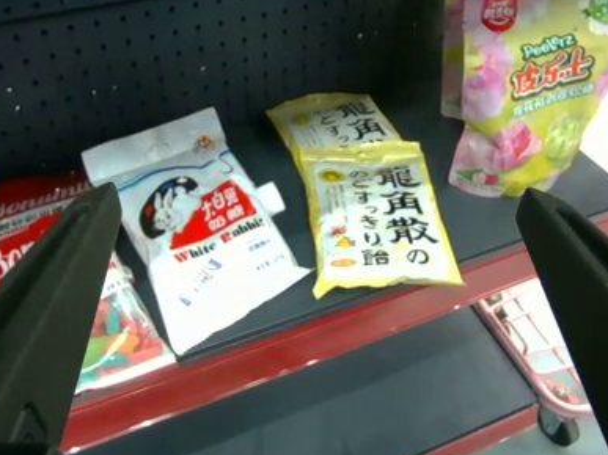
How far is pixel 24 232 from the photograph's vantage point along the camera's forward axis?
44.1 centimetres

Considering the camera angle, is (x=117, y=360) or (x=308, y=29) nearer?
(x=117, y=360)

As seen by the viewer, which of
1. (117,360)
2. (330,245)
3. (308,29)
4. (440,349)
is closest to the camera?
(117,360)

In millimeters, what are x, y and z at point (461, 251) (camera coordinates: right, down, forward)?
(151, 24, 503)

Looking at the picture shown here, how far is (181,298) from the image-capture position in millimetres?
423

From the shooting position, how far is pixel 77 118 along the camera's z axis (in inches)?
21.29

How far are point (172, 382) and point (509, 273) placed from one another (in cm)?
33.9

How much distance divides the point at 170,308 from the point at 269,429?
16.02 inches

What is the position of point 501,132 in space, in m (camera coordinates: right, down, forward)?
(0.190, -0.091, 0.502)

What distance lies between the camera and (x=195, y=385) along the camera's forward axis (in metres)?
0.423

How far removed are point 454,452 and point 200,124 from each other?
1.989 ft

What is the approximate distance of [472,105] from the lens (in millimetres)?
496

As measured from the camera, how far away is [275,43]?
579 millimetres

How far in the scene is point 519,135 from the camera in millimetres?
508

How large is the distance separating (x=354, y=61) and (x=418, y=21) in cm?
9.3

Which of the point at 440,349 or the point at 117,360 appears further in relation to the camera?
the point at 440,349

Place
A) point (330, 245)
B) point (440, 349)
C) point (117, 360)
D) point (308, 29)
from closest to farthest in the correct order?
point (117, 360) < point (330, 245) < point (308, 29) < point (440, 349)

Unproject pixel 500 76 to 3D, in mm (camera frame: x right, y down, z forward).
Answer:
(179, -138, 475)

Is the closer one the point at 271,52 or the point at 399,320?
the point at 399,320

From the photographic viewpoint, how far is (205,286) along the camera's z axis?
16.94 inches

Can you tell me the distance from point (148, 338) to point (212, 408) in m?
0.404

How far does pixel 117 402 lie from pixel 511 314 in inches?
28.30

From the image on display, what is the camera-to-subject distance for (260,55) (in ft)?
1.908
